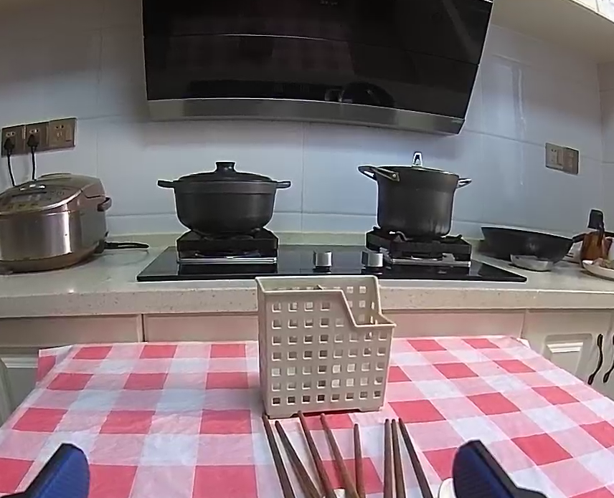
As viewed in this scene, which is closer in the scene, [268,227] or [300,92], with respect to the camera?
[300,92]

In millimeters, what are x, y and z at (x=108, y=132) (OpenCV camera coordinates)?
(-571, -365, 1189)

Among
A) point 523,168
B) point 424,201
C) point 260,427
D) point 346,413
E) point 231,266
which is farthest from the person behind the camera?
point 523,168

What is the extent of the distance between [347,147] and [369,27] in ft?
1.270

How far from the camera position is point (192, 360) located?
63.5 centimetres

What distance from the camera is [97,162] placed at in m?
1.193

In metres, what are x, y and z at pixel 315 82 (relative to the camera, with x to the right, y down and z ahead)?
(0.028, -0.451, 1.139)

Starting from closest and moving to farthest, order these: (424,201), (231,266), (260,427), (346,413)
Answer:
(260,427) → (346,413) → (231,266) → (424,201)

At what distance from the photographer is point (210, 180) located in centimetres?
90.2

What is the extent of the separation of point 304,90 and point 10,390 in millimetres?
1004

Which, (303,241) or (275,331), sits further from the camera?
(303,241)

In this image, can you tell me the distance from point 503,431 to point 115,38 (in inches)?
53.85

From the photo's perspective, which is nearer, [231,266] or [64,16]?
[231,266]

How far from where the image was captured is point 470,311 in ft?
2.597

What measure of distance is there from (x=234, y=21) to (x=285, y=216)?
0.584m

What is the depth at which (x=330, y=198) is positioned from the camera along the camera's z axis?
133.0cm

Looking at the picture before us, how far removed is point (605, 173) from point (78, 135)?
1.885 metres

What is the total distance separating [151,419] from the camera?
0.449 meters

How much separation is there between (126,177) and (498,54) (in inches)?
51.28

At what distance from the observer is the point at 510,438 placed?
0.424 m

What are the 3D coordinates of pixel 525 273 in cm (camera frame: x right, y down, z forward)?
(53.5, 4.1, 99.4)

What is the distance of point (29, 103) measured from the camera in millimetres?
1126

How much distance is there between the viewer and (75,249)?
2.961ft
